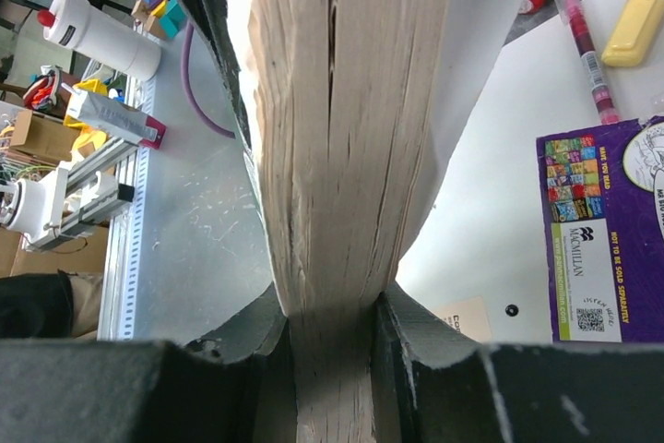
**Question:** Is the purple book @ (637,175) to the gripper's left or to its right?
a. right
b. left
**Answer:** a.

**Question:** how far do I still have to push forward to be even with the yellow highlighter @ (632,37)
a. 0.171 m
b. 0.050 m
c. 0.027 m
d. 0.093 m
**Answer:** a.

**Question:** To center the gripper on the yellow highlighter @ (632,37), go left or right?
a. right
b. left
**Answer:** a.

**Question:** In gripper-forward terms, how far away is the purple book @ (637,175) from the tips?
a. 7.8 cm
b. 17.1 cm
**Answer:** a.

